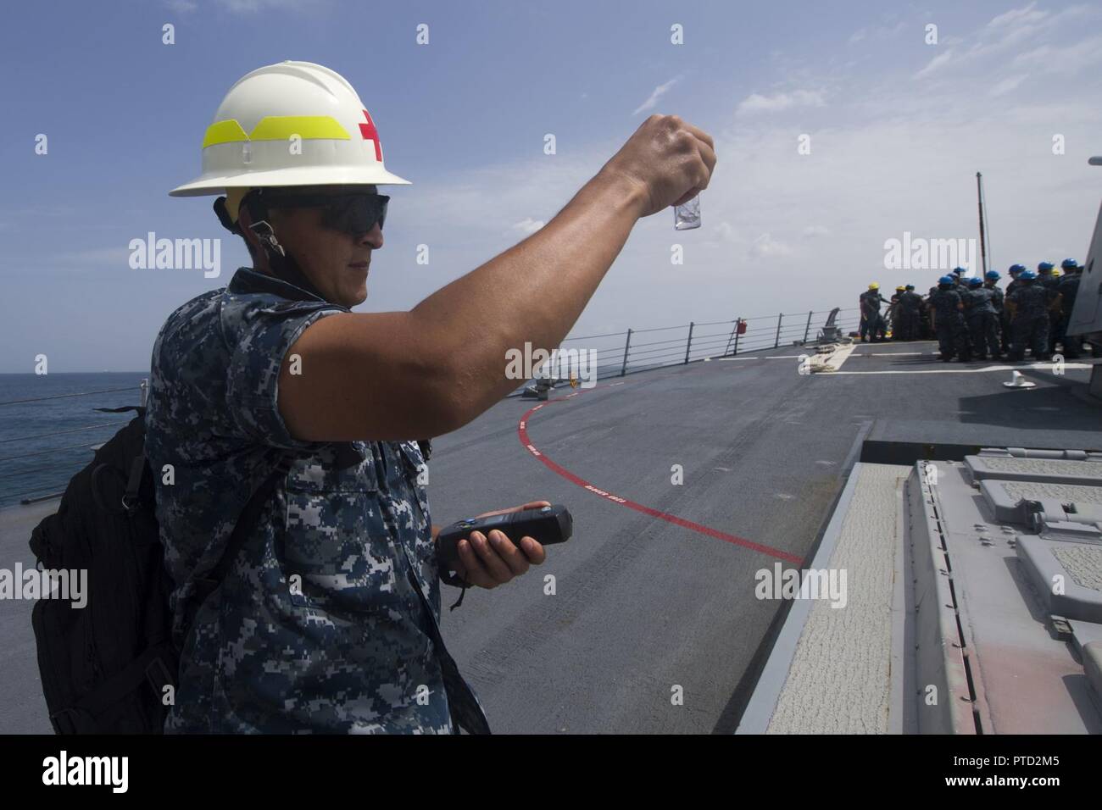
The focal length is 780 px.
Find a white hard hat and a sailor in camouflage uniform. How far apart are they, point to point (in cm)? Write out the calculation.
White hard hat: at (275, 128), depth ≈ 104.7 cm
Sailor in camouflage uniform: at (327, 497), depth ≈ 97.7 cm
Difference in the image plane ≈ 49.4 cm
Depth difference = 104.7 - 97.7 = 7.0 cm
Total distance = √(difference in the image plane² + depth difference²) = √(49.4² + 7.0²) = 49.9 cm
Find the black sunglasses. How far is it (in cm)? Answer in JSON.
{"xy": [338, 208], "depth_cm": 103.4}
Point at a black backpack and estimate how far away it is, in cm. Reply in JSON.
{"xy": [121, 593], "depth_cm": 104.8}
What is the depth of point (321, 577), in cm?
96.6
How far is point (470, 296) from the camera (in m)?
0.773
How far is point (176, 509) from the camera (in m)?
0.980
